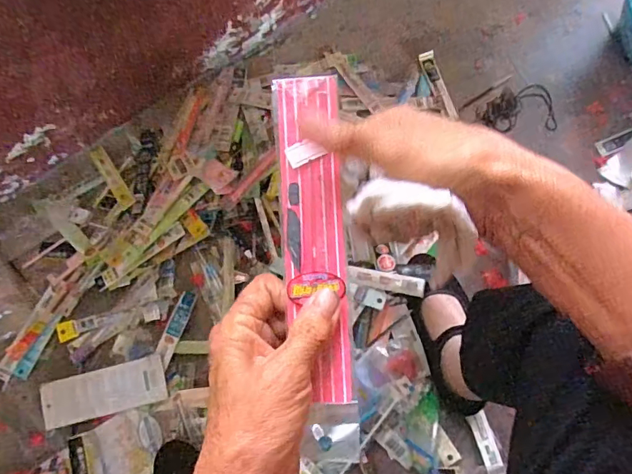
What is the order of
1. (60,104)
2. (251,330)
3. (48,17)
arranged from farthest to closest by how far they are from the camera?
(60,104)
(48,17)
(251,330)

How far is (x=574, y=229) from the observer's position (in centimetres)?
22.1

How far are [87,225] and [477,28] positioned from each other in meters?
0.801

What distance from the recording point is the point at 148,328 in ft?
2.384

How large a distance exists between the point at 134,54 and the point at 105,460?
0.620 metres

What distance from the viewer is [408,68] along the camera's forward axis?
2.843ft

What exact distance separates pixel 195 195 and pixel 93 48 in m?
0.264

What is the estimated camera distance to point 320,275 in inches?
10.43

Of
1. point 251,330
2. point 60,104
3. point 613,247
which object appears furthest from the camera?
point 60,104

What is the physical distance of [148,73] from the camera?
80.6 cm

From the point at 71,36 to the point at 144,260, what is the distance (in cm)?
34.2

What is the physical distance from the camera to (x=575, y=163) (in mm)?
791

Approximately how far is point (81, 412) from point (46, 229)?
1.020ft

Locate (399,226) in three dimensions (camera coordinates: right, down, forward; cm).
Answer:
(4.7, -0.6, 26.2)

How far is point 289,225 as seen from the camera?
26.7cm

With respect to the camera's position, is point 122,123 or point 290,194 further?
point 122,123

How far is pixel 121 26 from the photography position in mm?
715

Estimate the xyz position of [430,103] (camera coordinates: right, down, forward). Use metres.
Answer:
(0.203, -0.238, 0.835)

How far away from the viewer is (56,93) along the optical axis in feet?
2.360

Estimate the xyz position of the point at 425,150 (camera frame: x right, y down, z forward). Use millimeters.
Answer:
(53, -41, 226)

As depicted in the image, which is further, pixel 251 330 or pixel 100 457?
pixel 100 457

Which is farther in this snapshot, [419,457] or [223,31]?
[223,31]

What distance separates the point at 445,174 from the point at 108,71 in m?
0.708
